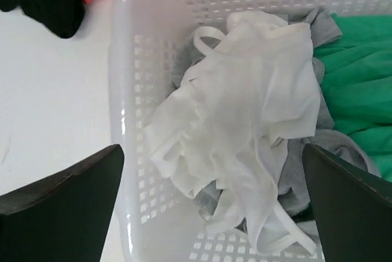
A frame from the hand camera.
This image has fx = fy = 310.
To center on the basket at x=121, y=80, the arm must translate left.
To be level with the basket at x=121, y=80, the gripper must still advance 10 centimeters.
